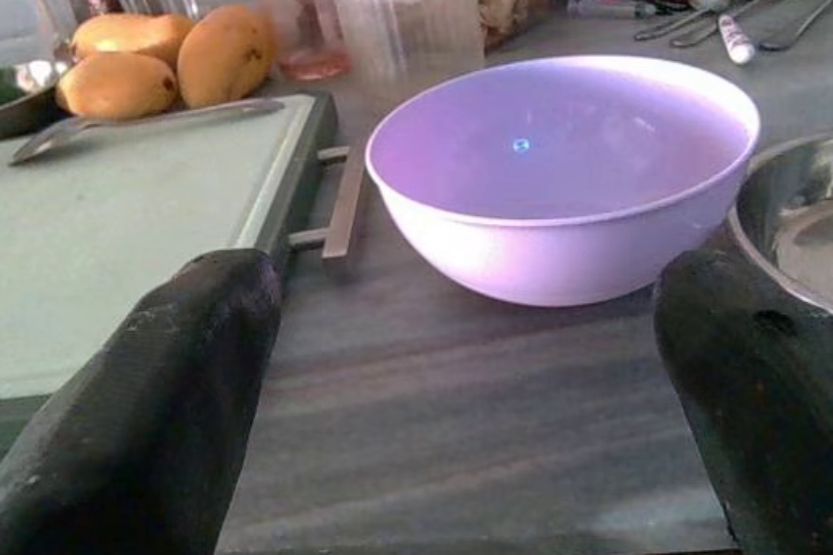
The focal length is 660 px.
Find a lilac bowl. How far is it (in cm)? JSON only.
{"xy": [560, 170], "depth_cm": 28.5}
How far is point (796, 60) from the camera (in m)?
0.400
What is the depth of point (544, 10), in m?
0.534
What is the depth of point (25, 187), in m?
0.387
